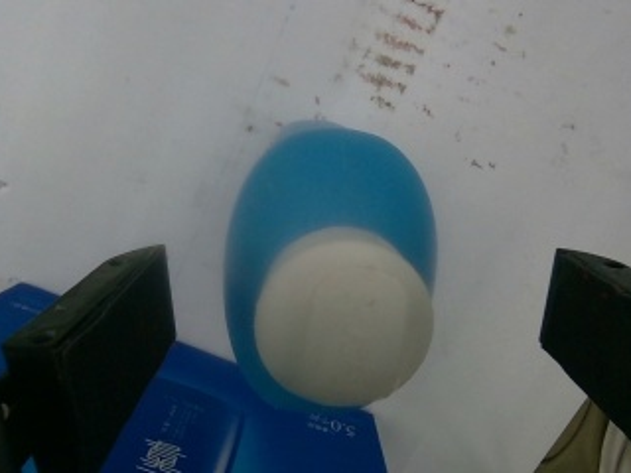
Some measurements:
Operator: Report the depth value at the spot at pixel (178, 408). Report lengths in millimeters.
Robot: 220 millimeters or so.
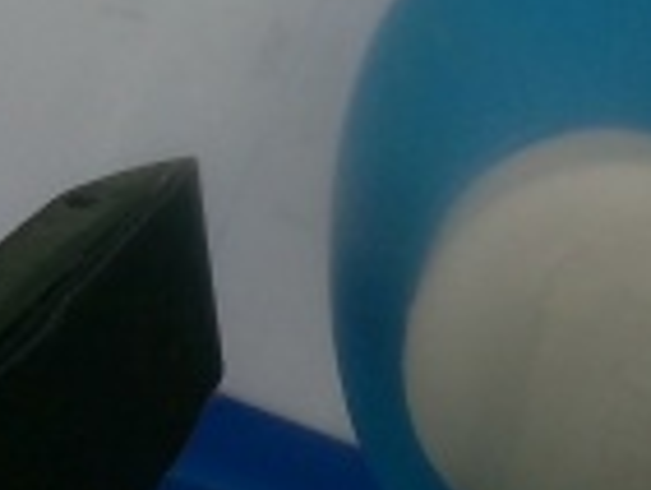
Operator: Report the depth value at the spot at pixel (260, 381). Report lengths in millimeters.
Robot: 292 millimeters or so.
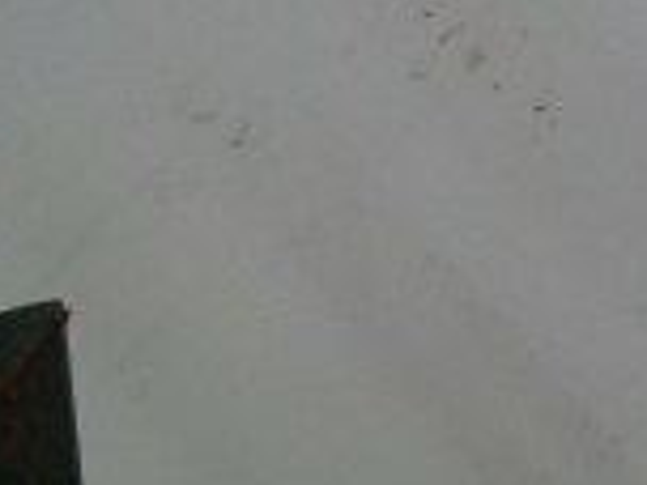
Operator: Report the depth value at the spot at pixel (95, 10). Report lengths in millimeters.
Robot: 255 millimeters or so.
